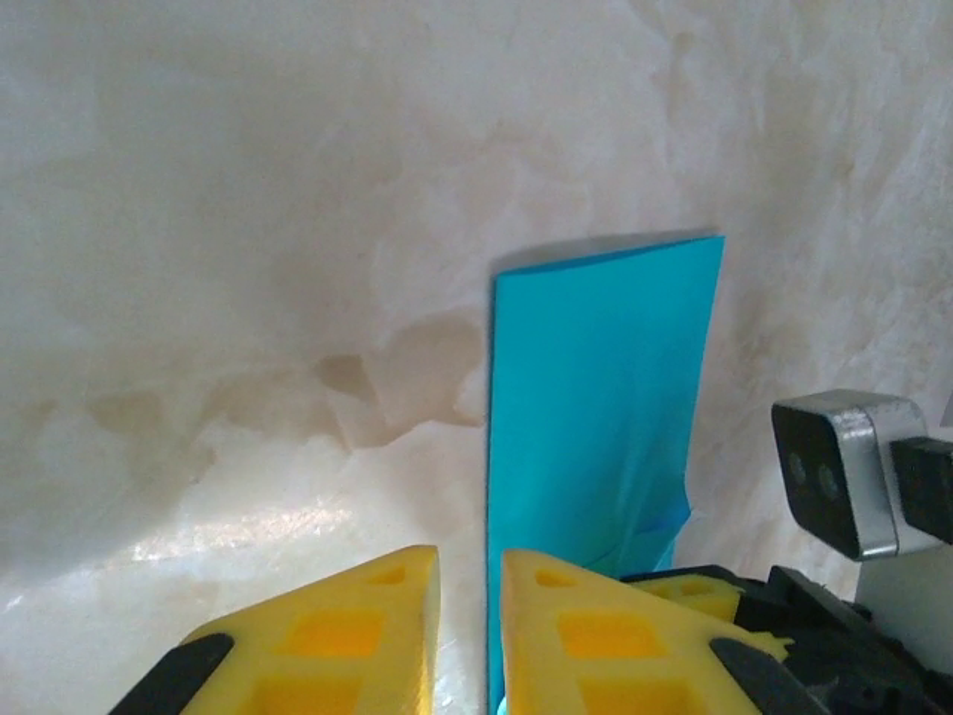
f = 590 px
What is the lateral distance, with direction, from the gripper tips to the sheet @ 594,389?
Right by 3.4 cm.
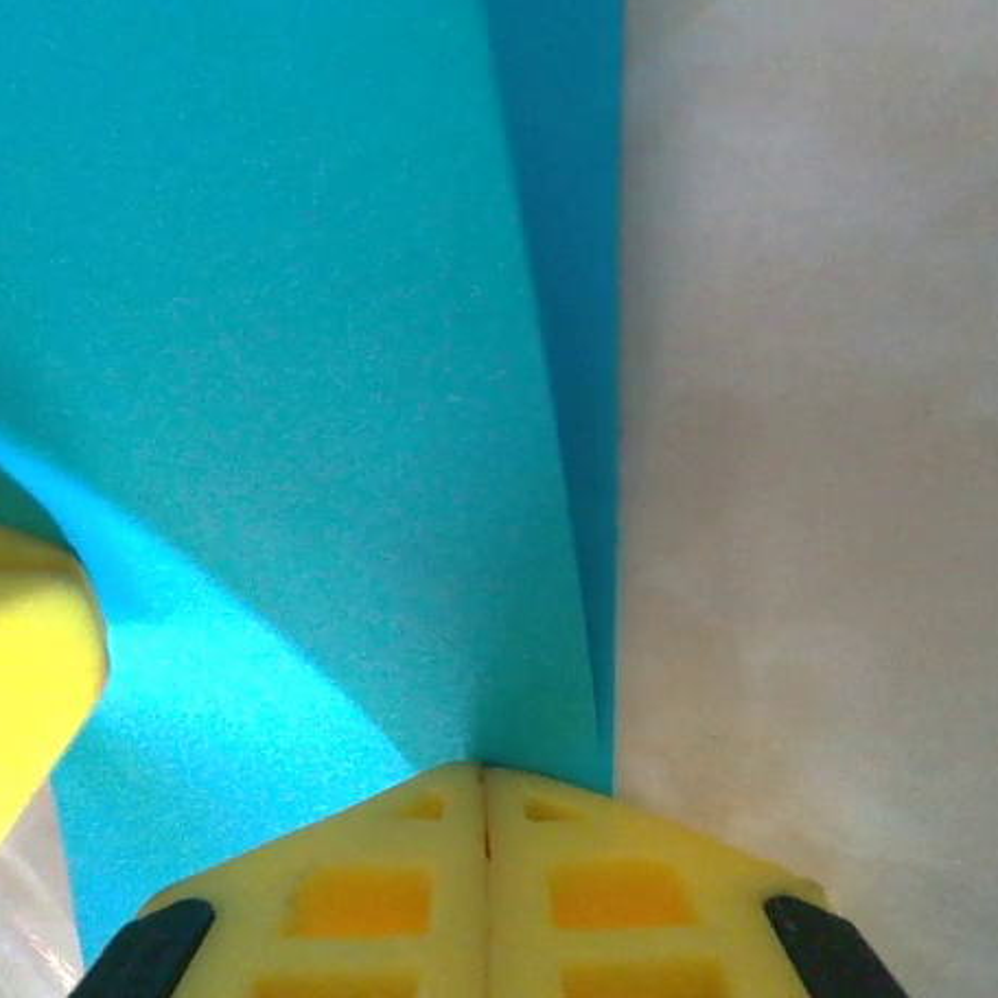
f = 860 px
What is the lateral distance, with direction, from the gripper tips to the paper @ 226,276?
Left by 2.4 cm.
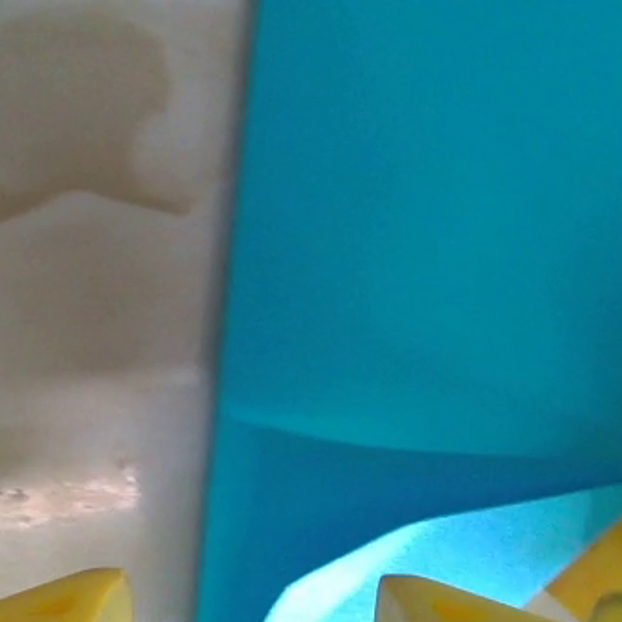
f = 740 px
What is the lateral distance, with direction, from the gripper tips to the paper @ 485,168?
Right by 4.1 cm.
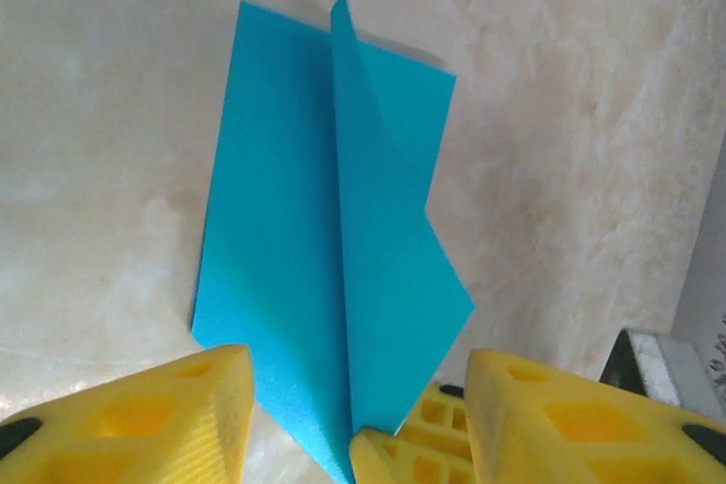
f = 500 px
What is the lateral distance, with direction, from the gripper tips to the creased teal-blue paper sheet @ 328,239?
Left by 1.1 cm.
